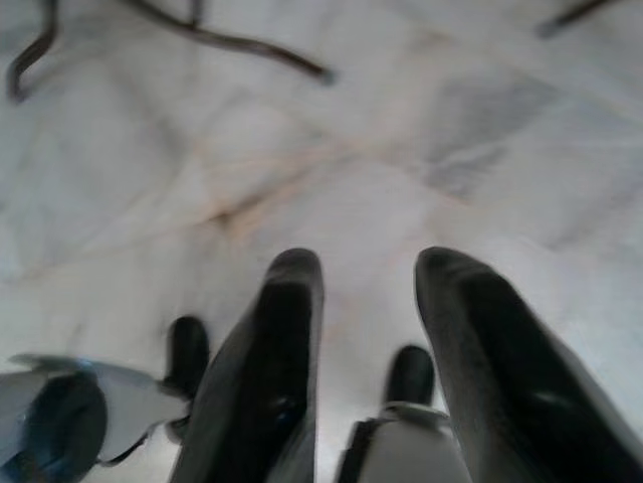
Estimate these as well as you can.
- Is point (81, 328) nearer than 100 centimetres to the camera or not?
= Yes
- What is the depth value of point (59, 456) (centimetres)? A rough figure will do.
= 31
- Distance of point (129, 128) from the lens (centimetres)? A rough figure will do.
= 81
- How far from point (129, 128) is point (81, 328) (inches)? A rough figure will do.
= 16
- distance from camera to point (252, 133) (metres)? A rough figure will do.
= 0.75
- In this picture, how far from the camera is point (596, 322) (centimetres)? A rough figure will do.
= 58
